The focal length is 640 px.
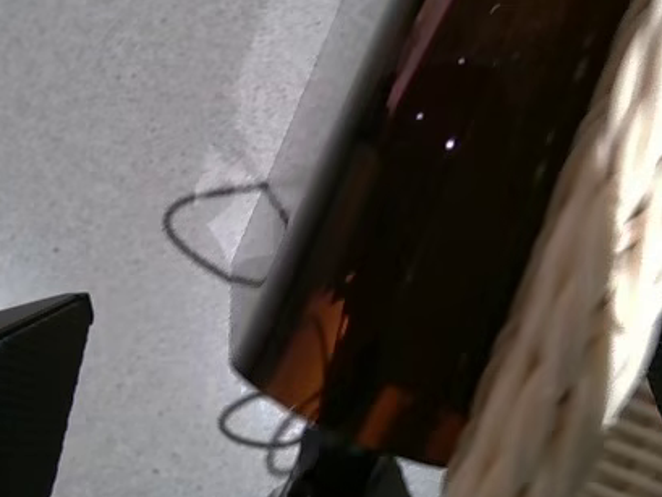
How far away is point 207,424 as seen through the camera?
0.486 metres

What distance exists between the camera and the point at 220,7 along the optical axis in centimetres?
46.4

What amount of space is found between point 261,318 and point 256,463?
36.4 cm

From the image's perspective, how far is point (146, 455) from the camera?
0.487 metres

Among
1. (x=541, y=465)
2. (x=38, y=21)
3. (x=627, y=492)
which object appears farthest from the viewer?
(x=38, y=21)

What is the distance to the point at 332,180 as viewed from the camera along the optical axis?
152 millimetres

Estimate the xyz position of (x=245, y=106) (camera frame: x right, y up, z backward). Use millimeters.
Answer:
(-65, 107, -475)

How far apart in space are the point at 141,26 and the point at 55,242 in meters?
0.174

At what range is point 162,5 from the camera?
46.0 cm

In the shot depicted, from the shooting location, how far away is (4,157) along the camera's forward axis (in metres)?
0.463

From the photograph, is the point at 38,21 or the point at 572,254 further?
the point at 38,21

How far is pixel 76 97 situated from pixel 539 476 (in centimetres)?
45.8

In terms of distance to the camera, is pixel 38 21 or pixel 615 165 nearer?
pixel 615 165

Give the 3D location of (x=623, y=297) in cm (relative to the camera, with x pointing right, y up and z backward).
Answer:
(3.7, -0.6, -8.4)

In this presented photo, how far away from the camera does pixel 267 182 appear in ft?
1.595

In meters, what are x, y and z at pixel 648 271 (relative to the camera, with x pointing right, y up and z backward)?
(0.041, -0.003, -0.084)

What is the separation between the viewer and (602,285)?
3.29 inches

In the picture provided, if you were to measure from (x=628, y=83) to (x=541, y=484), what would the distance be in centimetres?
5.4

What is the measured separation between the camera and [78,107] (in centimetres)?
46.2

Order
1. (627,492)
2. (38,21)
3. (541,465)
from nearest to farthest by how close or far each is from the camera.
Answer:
(541,465) → (627,492) → (38,21)

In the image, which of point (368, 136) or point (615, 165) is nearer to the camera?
point (615, 165)

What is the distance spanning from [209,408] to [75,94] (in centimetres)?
25.9

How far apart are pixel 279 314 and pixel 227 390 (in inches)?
13.92
